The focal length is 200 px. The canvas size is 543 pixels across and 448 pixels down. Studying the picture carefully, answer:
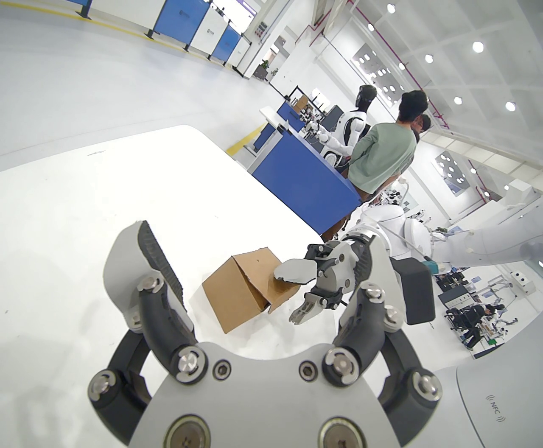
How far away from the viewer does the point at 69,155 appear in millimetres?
282

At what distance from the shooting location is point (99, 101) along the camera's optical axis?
58.16 inches

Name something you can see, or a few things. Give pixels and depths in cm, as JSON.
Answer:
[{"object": "carton", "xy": [239, 287], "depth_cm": 26.2}]

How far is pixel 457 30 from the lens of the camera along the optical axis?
333.5 cm

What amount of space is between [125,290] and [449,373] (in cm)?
55.3

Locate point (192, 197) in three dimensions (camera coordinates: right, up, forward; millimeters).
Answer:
(-147, 66, 412)

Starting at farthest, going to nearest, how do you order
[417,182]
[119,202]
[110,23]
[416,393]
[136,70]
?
1. [417,182]
2. [110,23]
3. [136,70]
4. [119,202]
5. [416,393]

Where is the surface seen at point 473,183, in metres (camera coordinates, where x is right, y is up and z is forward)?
(5.931, 1.294, 5.366)

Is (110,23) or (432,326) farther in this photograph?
(432,326)

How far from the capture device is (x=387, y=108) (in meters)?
6.026

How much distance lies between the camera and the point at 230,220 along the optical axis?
44.8 cm

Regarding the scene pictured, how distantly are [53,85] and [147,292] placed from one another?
2.098 m

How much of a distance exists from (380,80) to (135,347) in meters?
8.086

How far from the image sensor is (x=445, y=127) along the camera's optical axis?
594.2 centimetres

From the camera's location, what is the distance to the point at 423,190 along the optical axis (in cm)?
588.4

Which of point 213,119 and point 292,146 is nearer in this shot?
point 292,146

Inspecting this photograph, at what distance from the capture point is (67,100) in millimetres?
1263

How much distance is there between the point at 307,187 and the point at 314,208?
0.151 meters
